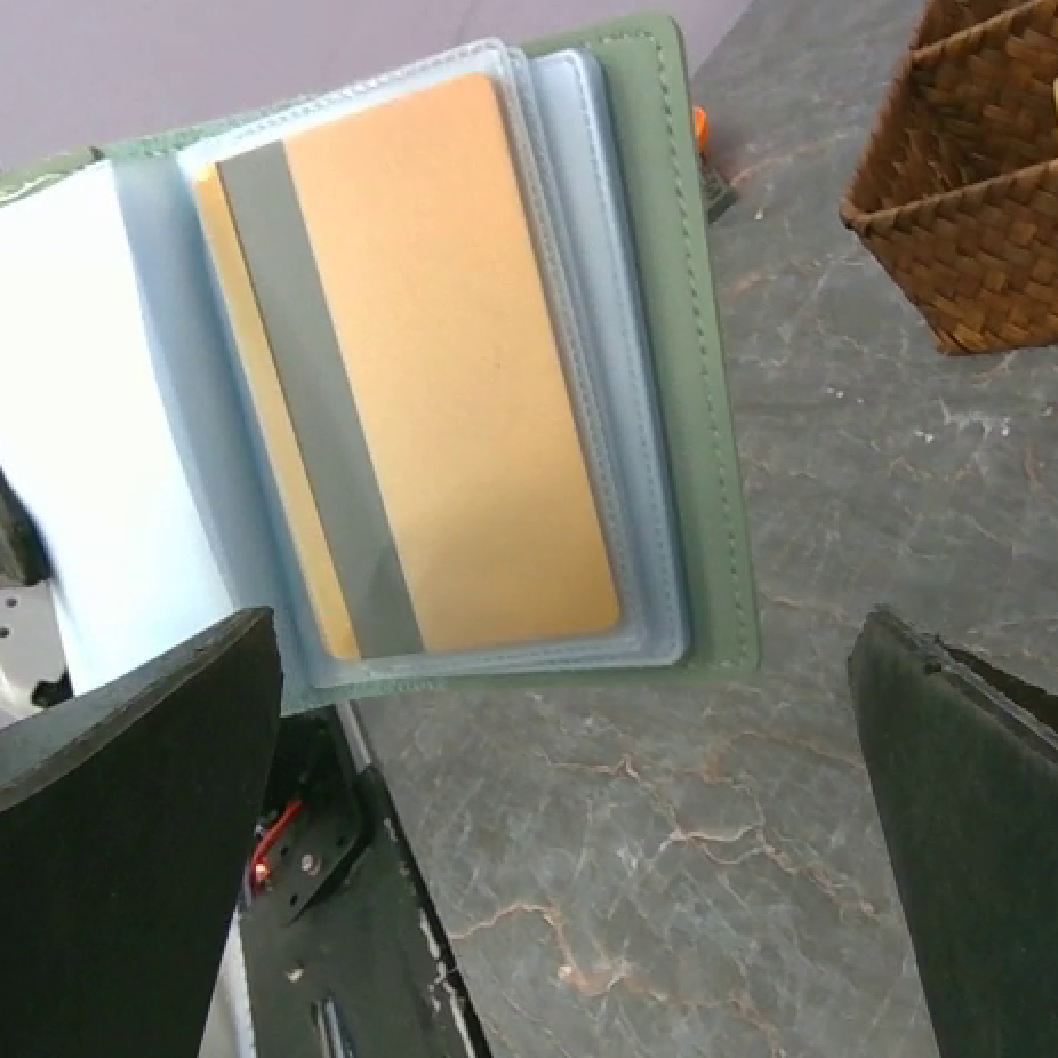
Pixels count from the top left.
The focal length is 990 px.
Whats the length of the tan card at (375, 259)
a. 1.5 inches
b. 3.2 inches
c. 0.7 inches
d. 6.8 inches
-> b
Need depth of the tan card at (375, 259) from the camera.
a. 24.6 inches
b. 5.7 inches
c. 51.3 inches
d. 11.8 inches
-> b
